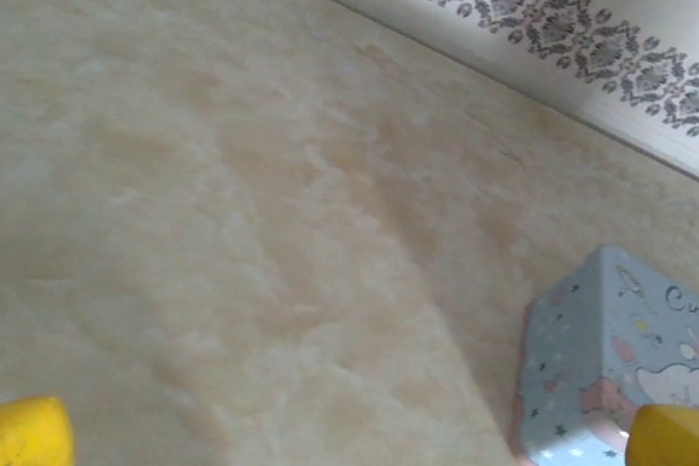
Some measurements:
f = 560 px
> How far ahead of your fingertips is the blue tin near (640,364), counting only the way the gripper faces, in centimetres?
About 16.5 cm along the axis.
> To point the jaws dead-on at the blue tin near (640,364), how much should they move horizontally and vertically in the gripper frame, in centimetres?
It's 15.4 cm right and 12.3 cm down.
